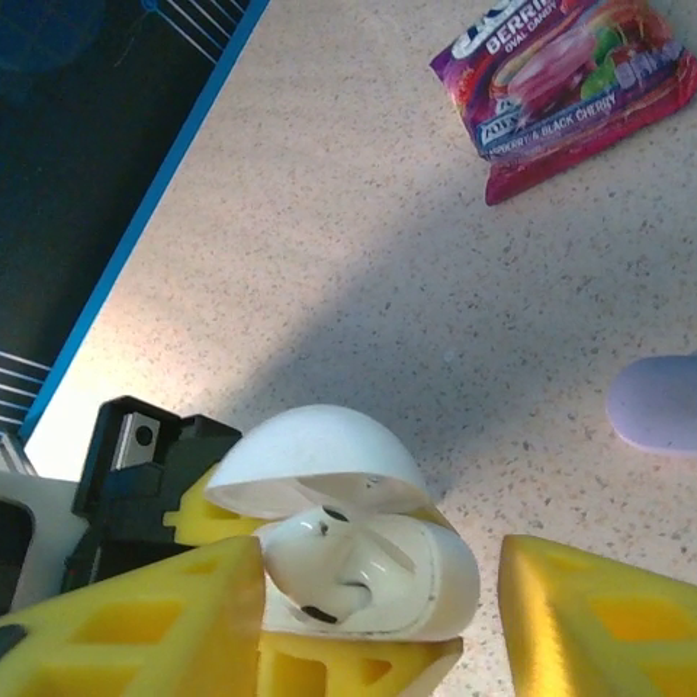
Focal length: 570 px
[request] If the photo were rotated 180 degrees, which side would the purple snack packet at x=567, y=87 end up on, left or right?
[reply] left
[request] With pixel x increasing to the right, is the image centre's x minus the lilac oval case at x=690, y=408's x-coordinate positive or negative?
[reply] negative
